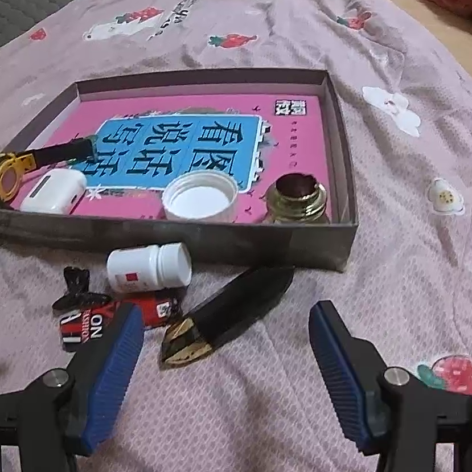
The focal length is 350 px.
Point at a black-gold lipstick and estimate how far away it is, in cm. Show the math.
Position in the image: (233, 313)
Edges: (161, 362), (290, 268)
Apparent size = √((290 − 161)² + (362 − 268)²) = 160 px
Physical size ≈ 8.7 cm
Depth = focal length × physical size / apparent size = 350 × 8.7 / 160 = 19.0 cm
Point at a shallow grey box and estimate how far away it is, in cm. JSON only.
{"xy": [176, 233], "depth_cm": 20.1}
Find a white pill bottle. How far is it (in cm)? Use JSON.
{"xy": [150, 267], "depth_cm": 19.3}
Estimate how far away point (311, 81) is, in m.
0.34
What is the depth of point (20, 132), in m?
0.31
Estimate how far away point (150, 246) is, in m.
0.21
